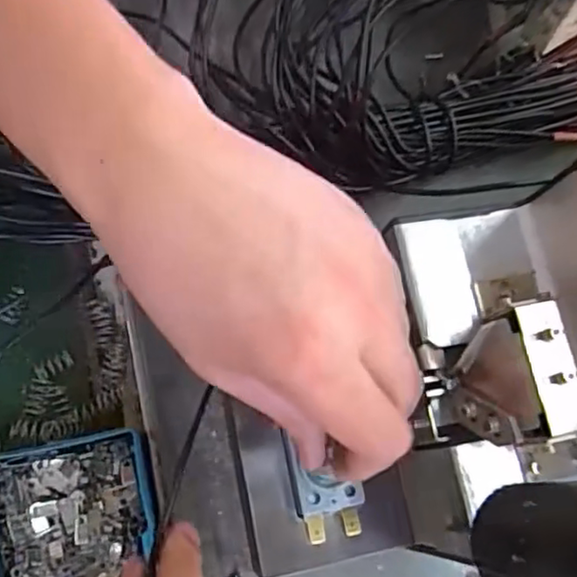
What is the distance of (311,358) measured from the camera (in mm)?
183

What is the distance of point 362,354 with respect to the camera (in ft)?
0.62

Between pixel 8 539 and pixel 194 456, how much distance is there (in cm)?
9.0

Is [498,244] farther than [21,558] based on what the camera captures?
No

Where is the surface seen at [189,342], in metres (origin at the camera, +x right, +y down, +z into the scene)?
(-0.032, 0.018, 0.208)

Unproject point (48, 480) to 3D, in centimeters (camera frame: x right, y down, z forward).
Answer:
(-11.0, 8.8, 28.6)

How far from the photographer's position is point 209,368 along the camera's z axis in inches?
8.37

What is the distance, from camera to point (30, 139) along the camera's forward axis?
19.9 cm

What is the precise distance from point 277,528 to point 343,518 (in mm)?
28

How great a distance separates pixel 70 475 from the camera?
0.29 m

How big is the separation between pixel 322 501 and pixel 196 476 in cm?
6.0

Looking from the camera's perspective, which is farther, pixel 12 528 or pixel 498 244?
pixel 12 528

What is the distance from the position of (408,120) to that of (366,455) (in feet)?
0.59

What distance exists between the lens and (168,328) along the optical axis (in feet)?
0.68

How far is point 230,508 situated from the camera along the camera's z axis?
0.911 feet

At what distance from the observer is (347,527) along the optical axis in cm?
25.9

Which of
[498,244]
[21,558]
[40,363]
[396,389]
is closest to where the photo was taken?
[396,389]

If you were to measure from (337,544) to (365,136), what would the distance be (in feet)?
0.59

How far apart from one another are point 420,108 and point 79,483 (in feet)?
0.80

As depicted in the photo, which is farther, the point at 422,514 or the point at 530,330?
the point at 422,514

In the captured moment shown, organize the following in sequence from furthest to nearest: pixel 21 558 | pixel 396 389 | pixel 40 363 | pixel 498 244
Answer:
pixel 40 363, pixel 21 558, pixel 498 244, pixel 396 389

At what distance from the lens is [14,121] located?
0.20 m

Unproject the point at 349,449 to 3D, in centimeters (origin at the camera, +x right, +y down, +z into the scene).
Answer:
(2.0, 5.2, 20.0)
